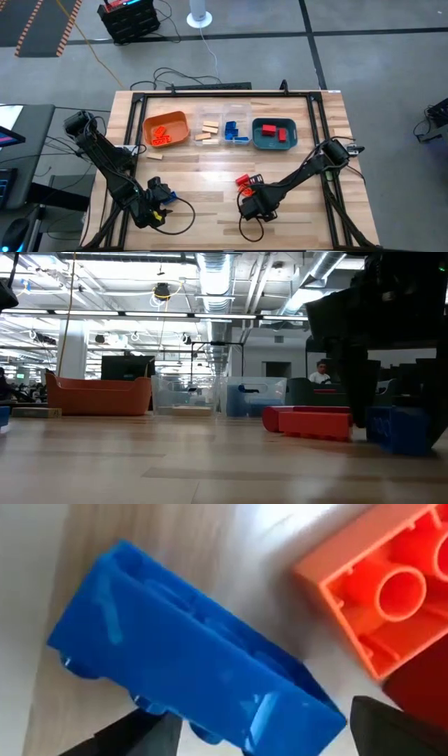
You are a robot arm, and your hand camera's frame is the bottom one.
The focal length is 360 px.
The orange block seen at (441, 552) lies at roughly 3.5in from the camera.
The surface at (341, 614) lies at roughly 3.4in from the camera.
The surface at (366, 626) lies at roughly 3.7in from the camera.
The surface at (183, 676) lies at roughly 2.8in from the camera.
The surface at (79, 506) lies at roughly 3.4in from the camera.
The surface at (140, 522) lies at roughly 3.6in from the camera.
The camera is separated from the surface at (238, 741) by 3.1in.
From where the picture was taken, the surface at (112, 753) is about 2.7in away.
